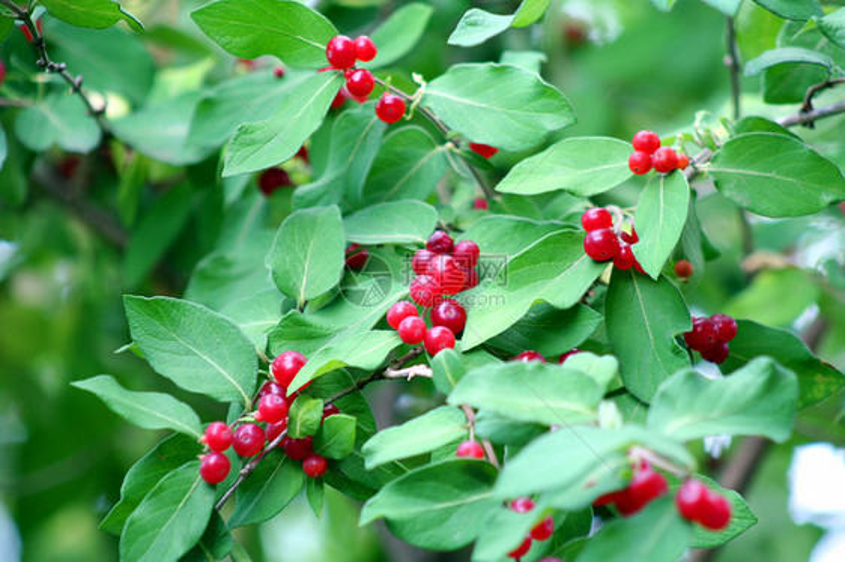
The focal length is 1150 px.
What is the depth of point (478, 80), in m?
0.280
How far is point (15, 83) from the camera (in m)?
0.346
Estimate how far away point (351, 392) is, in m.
0.255
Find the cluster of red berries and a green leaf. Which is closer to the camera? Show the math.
Cluster of red berries: at (266, 435), depth ~ 25.0 cm
Green leaf: at (498, 105), depth ~ 27.6 cm
Comparison: 25.0 < 27.6
Closer to the camera: cluster of red berries
